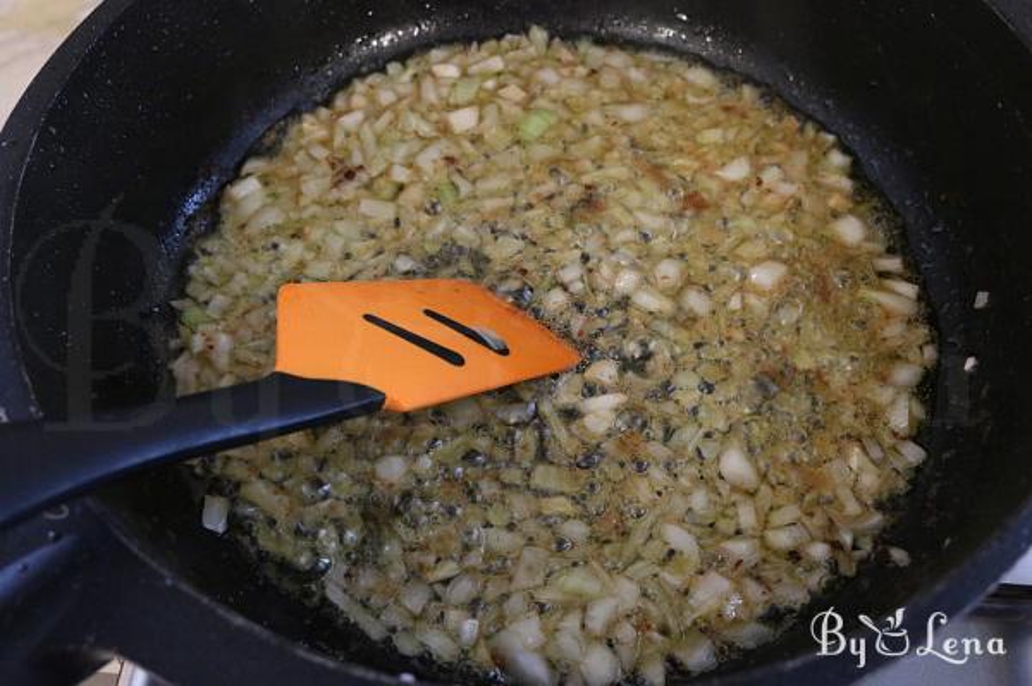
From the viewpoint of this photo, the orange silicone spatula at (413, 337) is 406 mm away.
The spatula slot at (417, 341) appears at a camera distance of 405 mm.
